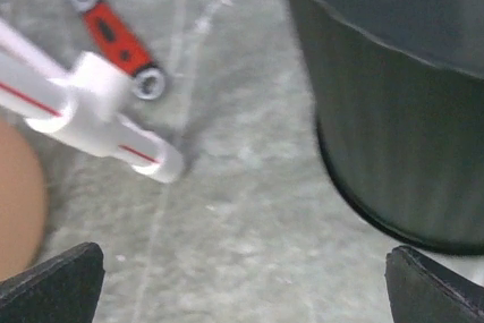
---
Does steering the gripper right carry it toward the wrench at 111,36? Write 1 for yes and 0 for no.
0
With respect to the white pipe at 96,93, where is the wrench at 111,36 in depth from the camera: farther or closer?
farther
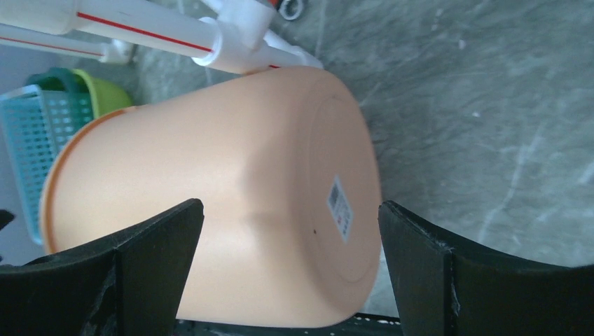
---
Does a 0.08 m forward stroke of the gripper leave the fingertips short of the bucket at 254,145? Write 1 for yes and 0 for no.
0
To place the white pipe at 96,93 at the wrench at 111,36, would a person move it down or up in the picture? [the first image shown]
up
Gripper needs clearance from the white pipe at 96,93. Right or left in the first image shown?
right
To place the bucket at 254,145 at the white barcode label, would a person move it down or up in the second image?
down
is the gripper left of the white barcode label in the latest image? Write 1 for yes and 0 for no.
1
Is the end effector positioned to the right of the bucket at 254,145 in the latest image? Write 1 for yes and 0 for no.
1
